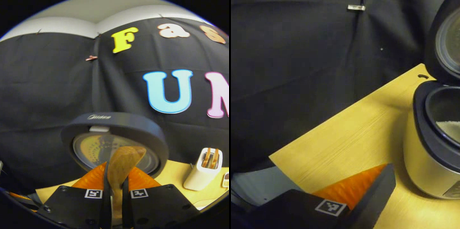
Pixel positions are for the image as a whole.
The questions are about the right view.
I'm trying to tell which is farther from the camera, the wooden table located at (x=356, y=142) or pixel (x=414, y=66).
pixel (x=414, y=66)
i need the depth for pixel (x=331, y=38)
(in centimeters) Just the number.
79.2
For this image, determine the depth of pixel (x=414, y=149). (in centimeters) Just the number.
25.6
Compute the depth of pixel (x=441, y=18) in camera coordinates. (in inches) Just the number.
8.4
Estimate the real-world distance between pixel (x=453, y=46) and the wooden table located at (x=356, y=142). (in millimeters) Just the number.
306
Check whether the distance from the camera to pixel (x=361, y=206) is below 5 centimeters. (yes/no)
no
